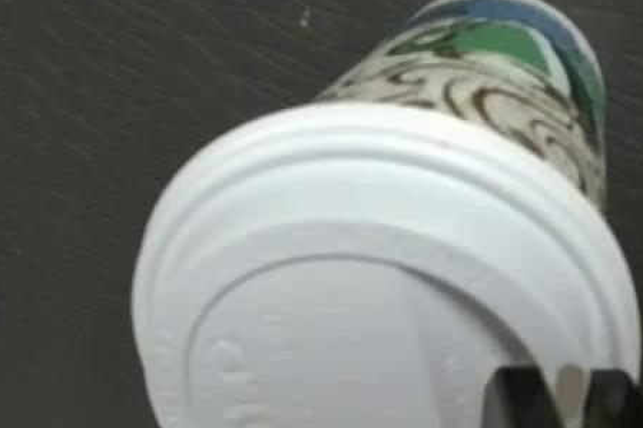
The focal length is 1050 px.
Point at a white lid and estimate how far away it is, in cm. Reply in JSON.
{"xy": [377, 256], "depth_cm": 16.2}
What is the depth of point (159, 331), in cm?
17.8
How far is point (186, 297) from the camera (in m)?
0.17
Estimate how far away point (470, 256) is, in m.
0.16
